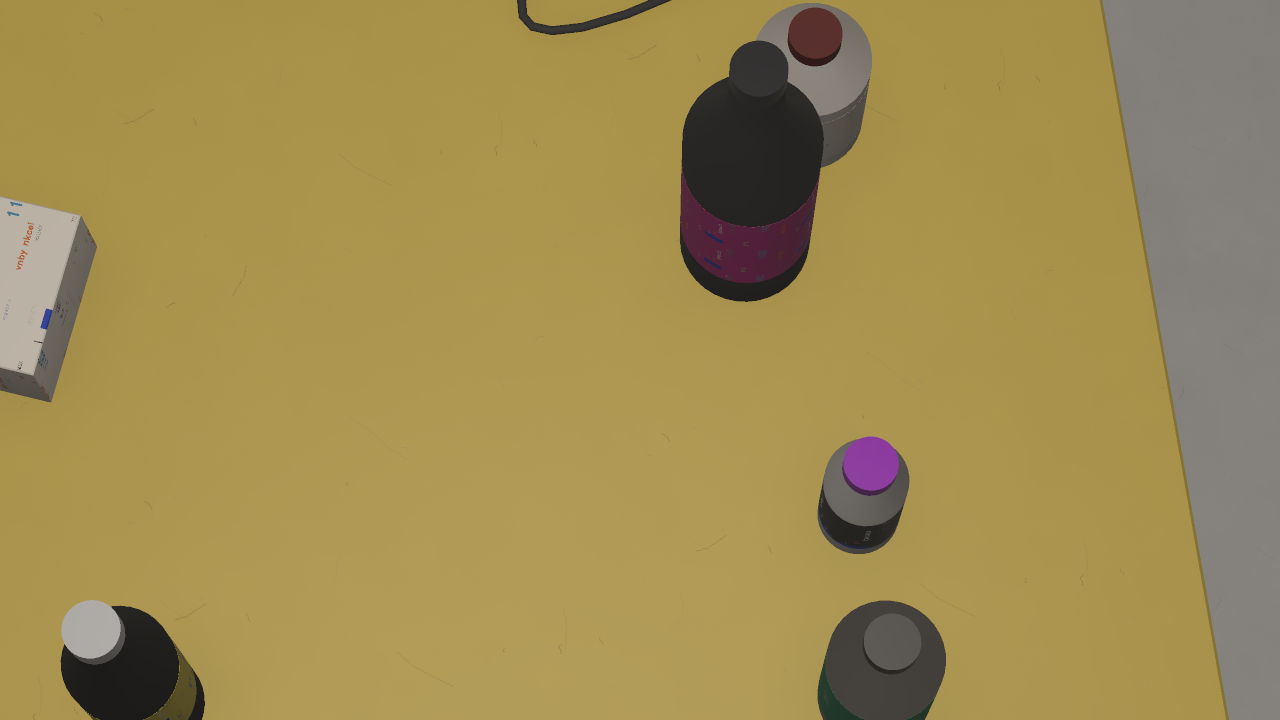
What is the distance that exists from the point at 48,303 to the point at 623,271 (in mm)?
333

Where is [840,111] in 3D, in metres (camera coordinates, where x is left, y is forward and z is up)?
(-0.113, 2.047, 0.140)

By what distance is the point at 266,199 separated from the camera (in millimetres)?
2135

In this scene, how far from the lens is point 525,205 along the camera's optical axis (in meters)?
2.134

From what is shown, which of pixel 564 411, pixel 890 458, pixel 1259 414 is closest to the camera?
pixel 890 458

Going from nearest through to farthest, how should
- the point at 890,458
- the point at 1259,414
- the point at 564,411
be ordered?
the point at 890,458, the point at 564,411, the point at 1259,414

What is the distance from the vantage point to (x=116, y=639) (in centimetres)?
183.4

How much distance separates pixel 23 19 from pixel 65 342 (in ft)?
0.672

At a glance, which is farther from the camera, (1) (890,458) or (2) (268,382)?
(2) (268,382)

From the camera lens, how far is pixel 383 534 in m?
2.084

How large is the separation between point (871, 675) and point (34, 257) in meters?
0.536

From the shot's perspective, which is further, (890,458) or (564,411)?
(564,411)

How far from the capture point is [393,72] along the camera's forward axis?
2155 mm

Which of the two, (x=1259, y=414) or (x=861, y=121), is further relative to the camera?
(x=1259, y=414)

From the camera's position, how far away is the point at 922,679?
1926 millimetres

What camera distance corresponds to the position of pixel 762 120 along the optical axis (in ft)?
6.136

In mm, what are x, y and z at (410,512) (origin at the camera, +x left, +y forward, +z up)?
(132, 2087, -88)

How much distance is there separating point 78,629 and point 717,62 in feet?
1.823

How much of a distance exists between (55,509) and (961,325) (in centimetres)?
53.4

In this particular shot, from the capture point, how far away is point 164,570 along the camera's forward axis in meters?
2.079

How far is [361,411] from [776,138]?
34.1 centimetres

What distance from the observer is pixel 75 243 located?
2070 mm

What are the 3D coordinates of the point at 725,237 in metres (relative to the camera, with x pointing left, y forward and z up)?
(-0.047, 2.001, 0.067)
